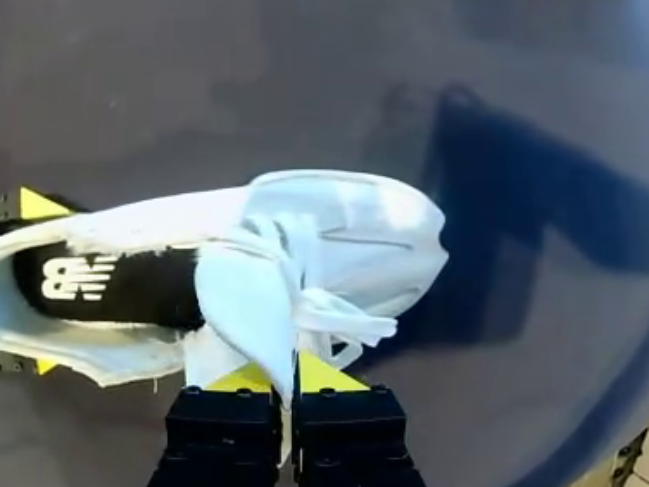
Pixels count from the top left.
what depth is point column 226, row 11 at The camera is 22.0 cm from point column 226, row 11.
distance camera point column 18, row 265 Roughly 17.2 cm.
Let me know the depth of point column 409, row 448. 26.1 cm.
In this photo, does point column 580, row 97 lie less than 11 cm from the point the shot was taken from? No
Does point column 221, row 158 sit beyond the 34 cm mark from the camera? No
